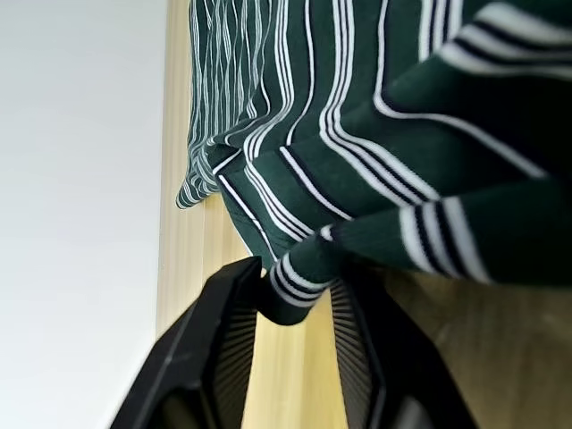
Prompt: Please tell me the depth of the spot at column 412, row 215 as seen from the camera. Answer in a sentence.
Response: In this image, the depth of the spot at column 412, row 215 is roughly 6.3cm.

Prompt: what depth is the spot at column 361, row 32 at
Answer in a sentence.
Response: From where the picture was taken, the spot at column 361, row 32 is about 9.2cm away.

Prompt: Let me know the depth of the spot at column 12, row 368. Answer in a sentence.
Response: As far as I can tell, the spot at column 12, row 368 is 55.2cm from the camera.

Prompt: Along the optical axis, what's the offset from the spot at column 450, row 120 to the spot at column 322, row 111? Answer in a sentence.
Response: The extra depth of the spot at column 322, row 111 over the spot at column 450, row 120 is 4.5cm.

